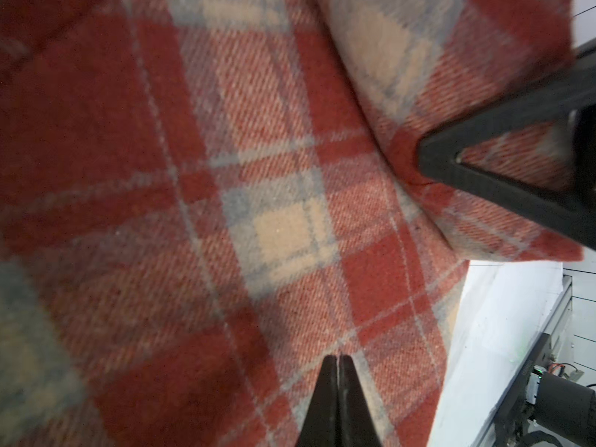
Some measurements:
Q: I want to know how far the spot at 274,140 is from the camera. Give it in millimeters. A rough figure will do.
A: 98
Q: What's farther from the viewpoint: the spot at 517,332 or the spot at 555,191?
A: spot at 517,332
Q: Give me the depth of the spot at 284,224. Give it in millimeters. A rough figure will do.
A: 105
Q: What's the depth to the spot at 517,103 (millimeters)? A rough figure will do.
A: 76
